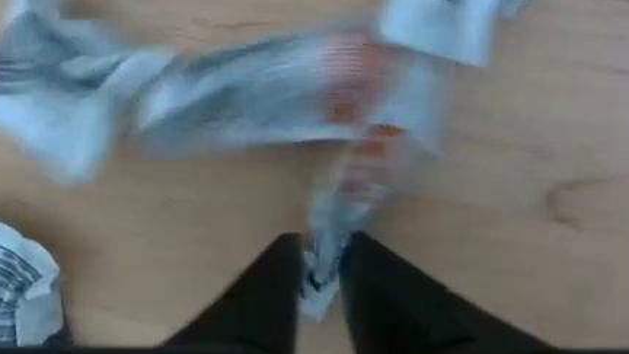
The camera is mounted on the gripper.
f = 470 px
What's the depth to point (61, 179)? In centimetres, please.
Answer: about 11.2 centimeters
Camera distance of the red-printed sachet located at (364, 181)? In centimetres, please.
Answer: about 10.3 centimeters
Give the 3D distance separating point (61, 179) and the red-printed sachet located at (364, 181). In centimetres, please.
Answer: about 7.4 centimeters
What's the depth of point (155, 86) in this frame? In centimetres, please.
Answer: about 9.7 centimeters
